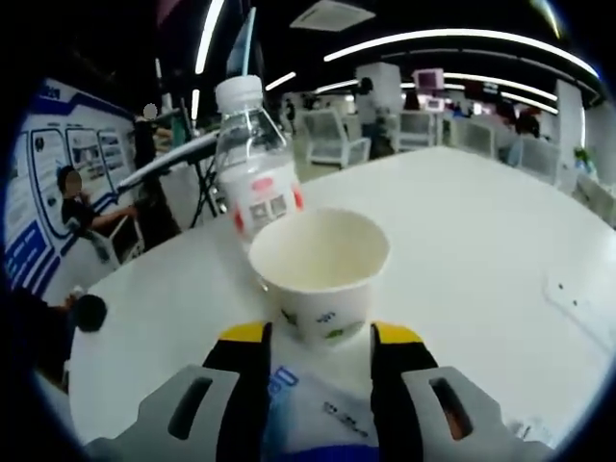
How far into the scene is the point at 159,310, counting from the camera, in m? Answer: Roughly 0.170 meters
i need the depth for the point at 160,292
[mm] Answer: Roughly 195 millimeters
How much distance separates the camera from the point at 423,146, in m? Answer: Roughly 2.050 meters
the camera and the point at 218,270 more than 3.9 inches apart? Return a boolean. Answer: True
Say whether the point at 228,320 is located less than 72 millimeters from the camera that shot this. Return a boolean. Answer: False
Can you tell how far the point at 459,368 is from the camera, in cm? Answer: Roughly 9.5 centimeters
